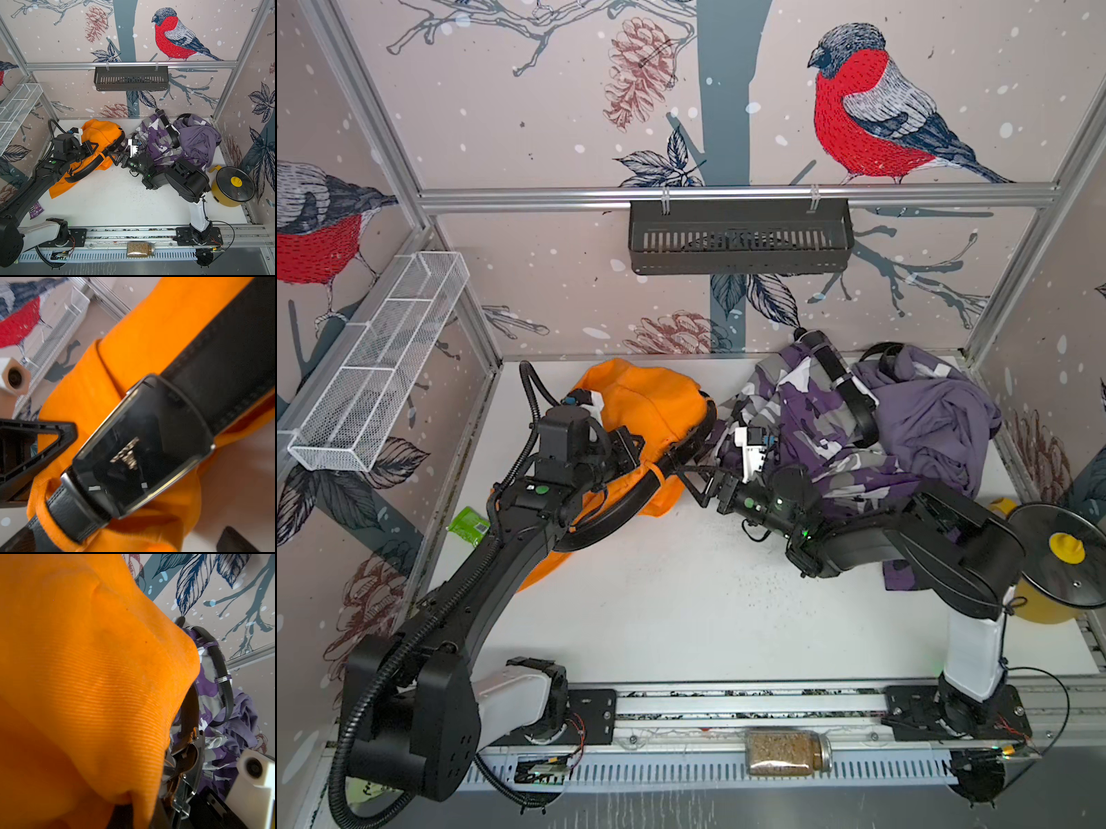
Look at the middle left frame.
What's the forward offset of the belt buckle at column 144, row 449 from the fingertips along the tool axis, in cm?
The belt buckle at column 144, row 449: 1.6 centimeters.
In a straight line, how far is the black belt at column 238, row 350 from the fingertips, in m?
I estimate 0.095 meters.
